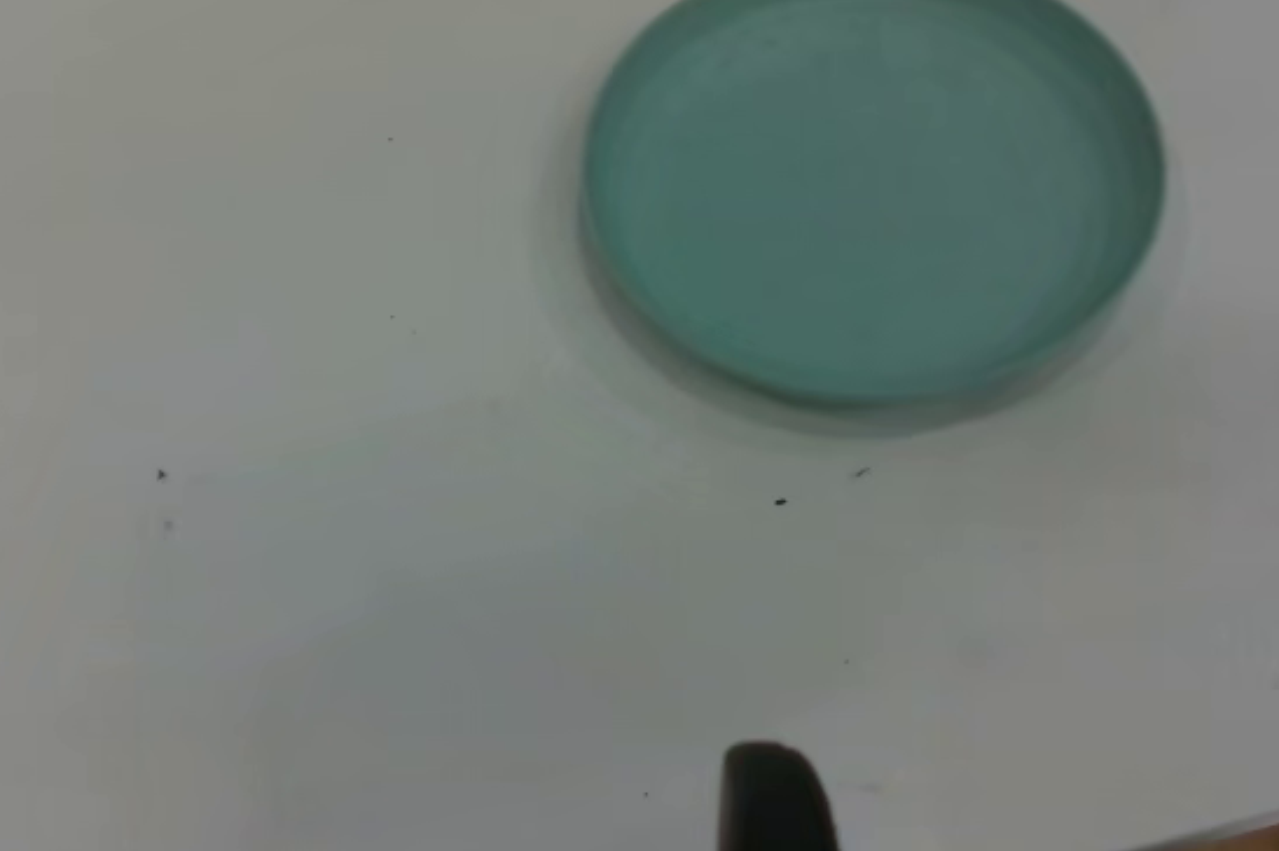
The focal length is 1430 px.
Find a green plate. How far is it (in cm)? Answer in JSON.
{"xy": [873, 164], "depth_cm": 52.7}
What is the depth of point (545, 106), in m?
0.558
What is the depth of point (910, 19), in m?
0.551
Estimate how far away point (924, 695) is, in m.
0.442
